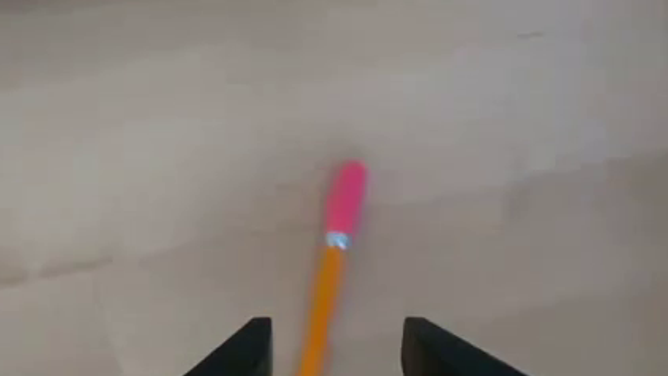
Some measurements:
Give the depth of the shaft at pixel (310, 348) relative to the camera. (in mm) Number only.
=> 194
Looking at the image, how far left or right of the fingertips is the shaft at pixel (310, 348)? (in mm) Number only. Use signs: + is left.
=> 6
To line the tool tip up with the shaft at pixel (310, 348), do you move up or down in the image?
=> down
